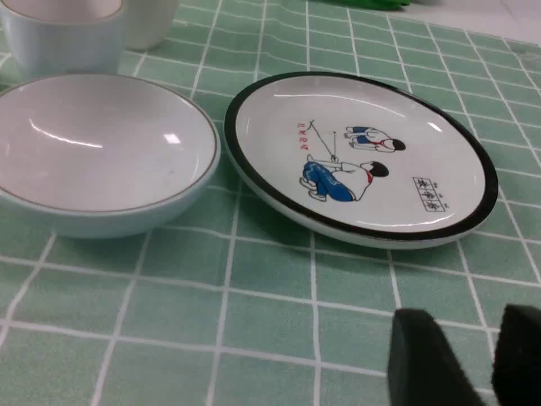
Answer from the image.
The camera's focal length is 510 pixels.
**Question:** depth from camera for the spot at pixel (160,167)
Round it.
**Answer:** 31 cm

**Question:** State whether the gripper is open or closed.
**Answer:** The gripper looks nearly closed, with only a narrow gap between its fingertips.

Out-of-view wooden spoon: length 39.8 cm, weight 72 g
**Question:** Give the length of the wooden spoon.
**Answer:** 39.8 cm

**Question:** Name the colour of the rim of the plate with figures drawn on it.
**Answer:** Black

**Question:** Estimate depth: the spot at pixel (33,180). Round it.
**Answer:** 28 cm

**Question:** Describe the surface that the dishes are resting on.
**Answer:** They are on a green surface with a grid of white lines.

